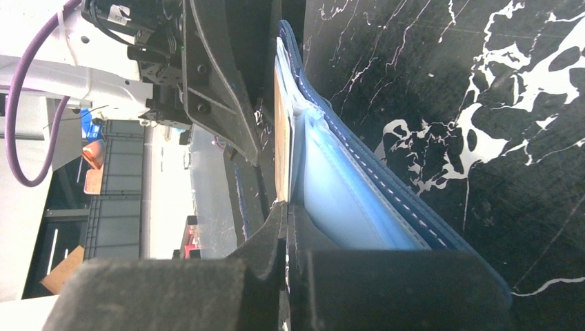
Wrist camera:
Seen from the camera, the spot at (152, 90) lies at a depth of forty-five centimetres.
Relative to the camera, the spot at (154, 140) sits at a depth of two hundred seventy-five centimetres.
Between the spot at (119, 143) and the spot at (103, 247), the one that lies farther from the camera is the spot at (119, 143).
